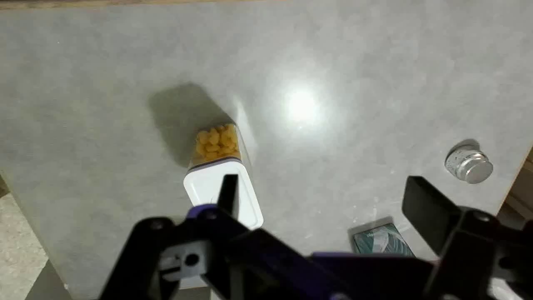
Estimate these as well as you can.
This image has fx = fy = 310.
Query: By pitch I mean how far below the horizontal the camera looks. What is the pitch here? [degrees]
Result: 57°.
